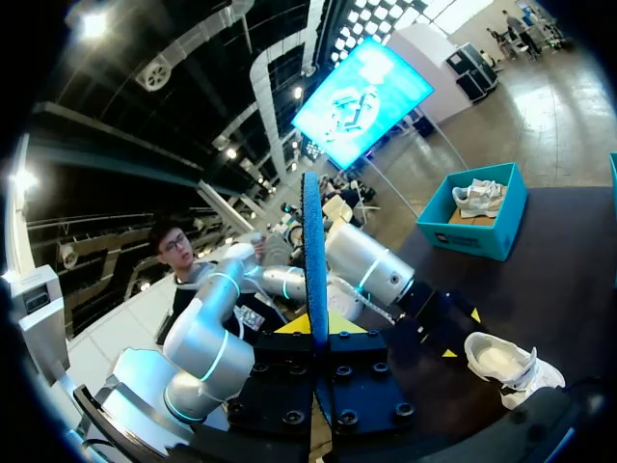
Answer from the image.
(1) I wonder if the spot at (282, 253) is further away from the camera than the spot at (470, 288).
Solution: yes
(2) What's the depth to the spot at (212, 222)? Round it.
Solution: ~6.6 m
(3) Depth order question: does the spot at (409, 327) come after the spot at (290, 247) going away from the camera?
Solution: no
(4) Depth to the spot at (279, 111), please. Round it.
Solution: ~5.5 m
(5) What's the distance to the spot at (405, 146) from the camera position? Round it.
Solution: ~5.5 m
